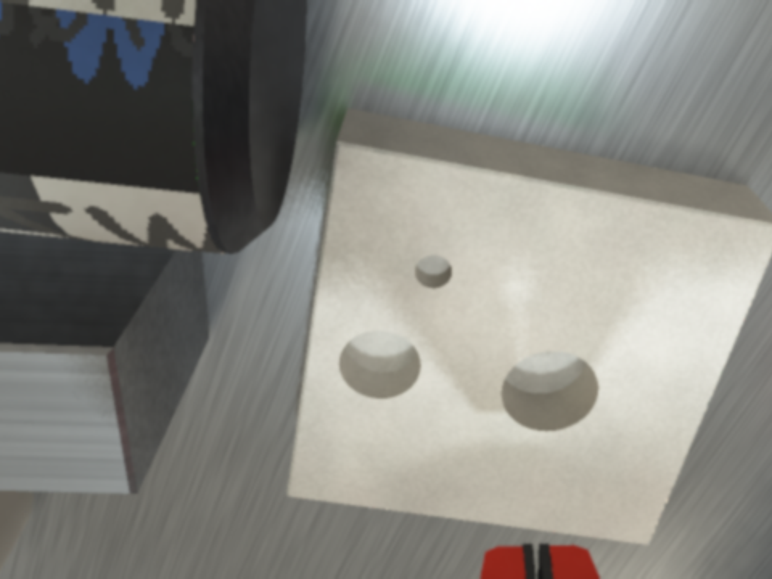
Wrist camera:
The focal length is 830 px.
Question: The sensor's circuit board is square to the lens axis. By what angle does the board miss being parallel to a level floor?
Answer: 29 degrees

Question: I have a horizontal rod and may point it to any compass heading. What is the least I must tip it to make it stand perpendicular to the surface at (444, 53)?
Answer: 90 degrees

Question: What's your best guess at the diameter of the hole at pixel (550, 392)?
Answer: 1.7 centimeters

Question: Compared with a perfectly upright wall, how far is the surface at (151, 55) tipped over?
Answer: 77 degrees

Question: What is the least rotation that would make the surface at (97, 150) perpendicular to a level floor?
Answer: 76 degrees

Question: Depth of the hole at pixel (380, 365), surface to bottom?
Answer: 0.8 centimeters

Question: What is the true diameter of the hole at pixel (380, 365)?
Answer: 1.4 centimeters

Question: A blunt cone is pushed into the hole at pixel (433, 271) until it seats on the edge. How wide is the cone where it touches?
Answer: 0.6 centimeters

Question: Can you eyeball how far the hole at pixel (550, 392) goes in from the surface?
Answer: 1.2 centimeters

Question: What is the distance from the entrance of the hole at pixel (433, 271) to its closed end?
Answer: 0.5 centimeters

